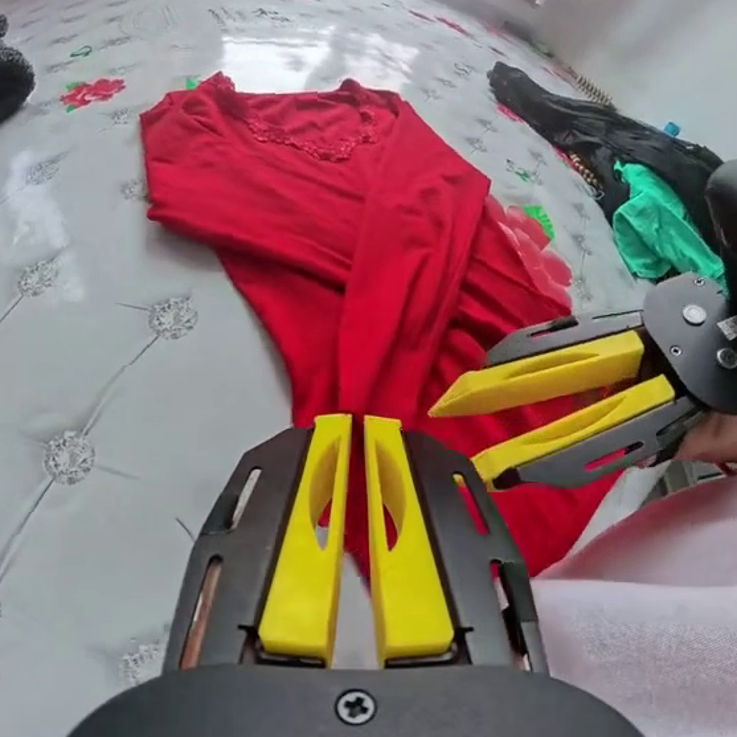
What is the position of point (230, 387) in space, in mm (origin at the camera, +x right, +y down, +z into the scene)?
(-83, 10, 216)

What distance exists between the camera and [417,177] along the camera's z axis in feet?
1.175

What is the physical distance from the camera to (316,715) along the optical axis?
38 mm

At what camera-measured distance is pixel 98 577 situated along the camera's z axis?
14.3 cm

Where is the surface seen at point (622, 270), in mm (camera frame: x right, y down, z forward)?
(405, -168, 508)

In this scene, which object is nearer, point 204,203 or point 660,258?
point 204,203

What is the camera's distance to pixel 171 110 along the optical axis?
0.270m

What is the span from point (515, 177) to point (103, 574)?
0.614 metres

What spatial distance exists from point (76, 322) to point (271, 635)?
0.233m

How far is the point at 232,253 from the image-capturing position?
0.248m

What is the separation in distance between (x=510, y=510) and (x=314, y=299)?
205 mm

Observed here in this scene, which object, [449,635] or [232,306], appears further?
[232,306]

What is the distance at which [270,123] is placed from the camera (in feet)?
1.086

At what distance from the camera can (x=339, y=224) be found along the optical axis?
29.0 centimetres

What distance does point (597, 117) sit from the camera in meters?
0.620

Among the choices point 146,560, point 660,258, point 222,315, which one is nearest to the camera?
point 146,560

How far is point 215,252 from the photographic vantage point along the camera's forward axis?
248 millimetres

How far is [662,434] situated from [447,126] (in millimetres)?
517

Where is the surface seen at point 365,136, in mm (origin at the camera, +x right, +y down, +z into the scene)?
(-3, -259, 375)

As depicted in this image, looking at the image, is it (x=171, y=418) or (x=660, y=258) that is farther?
(x=660, y=258)

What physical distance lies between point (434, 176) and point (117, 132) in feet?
1.051

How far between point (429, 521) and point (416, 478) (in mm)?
15

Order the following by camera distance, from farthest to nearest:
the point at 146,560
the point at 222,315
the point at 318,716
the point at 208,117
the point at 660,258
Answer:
1. the point at 660,258
2. the point at 208,117
3. the point at 222,315
4. the point at 146,560
5. the point at 318,716
